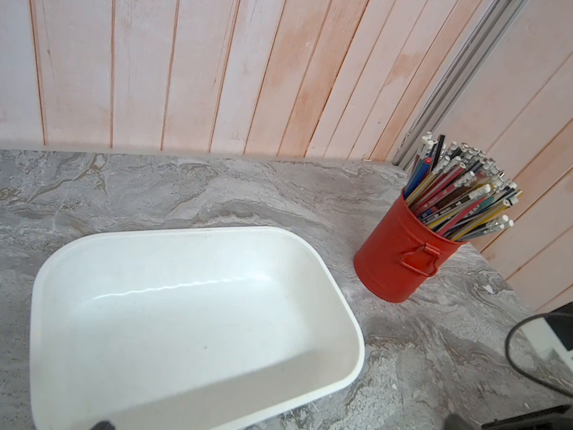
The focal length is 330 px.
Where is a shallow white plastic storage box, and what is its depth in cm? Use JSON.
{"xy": [194, 331], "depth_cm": 30.2}
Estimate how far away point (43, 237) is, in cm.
31.4
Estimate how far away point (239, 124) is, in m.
0.51
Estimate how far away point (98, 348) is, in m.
0.27
